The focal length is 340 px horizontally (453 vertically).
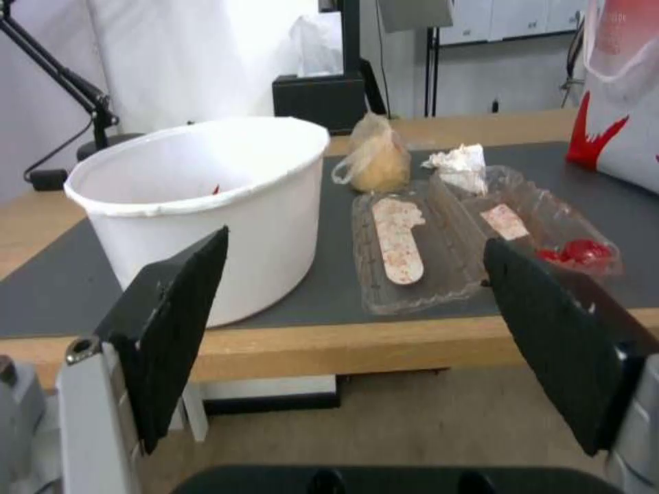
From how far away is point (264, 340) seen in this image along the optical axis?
0.26 m

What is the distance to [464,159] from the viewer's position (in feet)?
1.62

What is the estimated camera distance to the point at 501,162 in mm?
552

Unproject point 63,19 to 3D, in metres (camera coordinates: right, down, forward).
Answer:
(-0.618, -0.399, 0.773)

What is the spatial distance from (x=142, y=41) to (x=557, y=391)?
989 mm

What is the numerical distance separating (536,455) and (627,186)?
877mm

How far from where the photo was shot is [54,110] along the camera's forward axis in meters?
0.83

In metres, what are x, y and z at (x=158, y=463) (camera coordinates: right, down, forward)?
(-0.578, 0.558, 1.130)

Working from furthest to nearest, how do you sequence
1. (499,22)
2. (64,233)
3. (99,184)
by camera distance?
1. (499,22)
2. (64,233)
3. (99,184)

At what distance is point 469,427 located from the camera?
114.5 cm

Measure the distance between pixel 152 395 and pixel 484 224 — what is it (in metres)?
0.37

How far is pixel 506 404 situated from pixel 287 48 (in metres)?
1.16

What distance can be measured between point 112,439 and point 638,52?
48.2 cm

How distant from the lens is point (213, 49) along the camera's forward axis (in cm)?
82.3

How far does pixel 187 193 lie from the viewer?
0.39 metres

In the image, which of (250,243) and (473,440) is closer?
(250,243)

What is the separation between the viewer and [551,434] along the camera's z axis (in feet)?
3.63

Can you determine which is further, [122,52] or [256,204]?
[122,52]

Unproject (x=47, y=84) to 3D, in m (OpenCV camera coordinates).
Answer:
(-0.691, -0.302, 0.815)

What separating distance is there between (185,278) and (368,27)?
3.12 metres

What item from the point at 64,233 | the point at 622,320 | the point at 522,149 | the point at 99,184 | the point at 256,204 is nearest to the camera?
the point at 622,320

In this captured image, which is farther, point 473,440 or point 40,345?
point 473,440

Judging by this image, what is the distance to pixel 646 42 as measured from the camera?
353 millimetres
